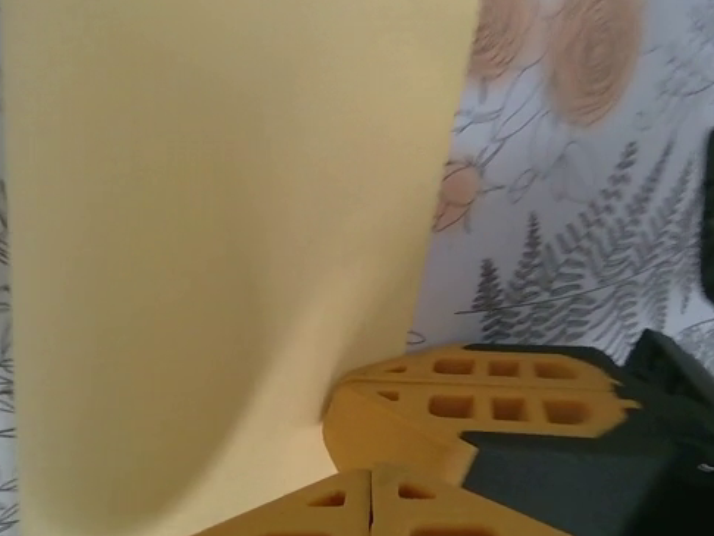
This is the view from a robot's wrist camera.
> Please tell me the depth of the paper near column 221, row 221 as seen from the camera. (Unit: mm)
Roughly 107 mm from the viewpoint.
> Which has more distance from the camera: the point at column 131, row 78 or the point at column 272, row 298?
The point at column 272, row 298 is further.
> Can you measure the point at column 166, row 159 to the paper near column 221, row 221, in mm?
Looks like 15 mm.
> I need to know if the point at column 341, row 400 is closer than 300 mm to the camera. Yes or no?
Yes
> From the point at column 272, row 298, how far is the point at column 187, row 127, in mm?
Straight line: 39 mm.
